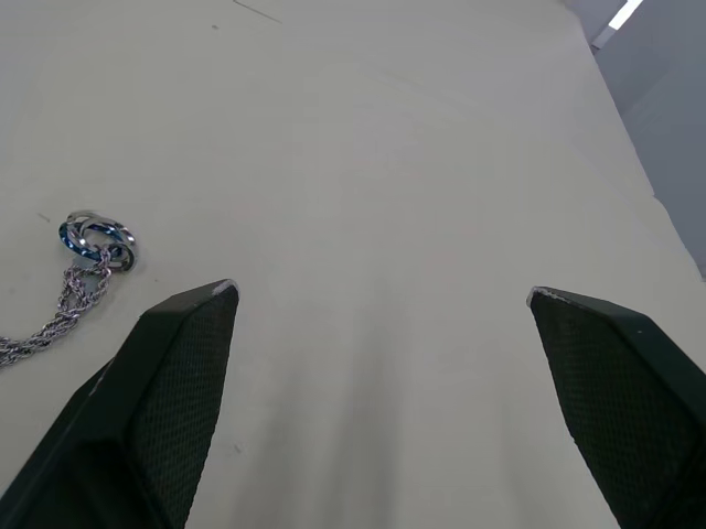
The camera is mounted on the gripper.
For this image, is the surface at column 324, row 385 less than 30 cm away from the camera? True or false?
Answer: True
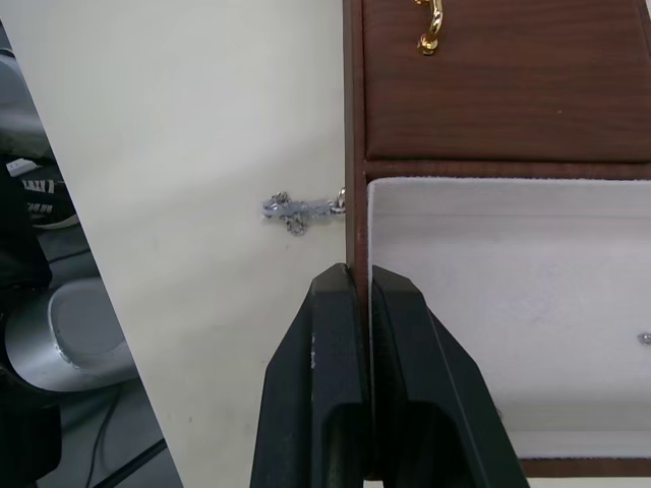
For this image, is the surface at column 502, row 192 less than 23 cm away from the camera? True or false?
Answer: True
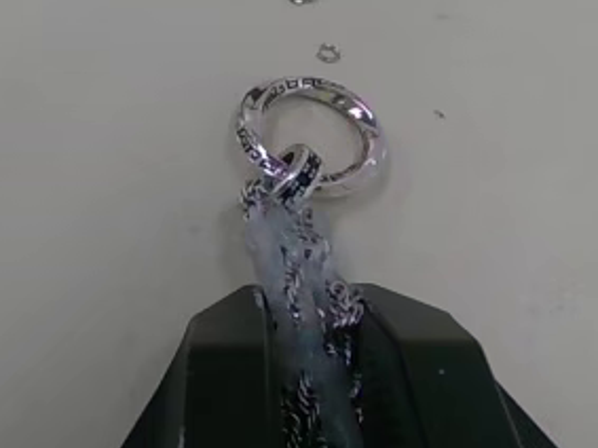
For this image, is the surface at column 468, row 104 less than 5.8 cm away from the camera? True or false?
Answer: False
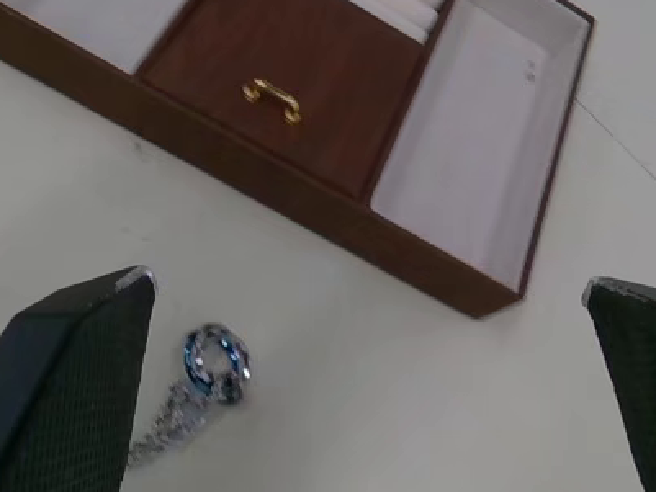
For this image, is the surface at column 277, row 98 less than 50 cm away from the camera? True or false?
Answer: True
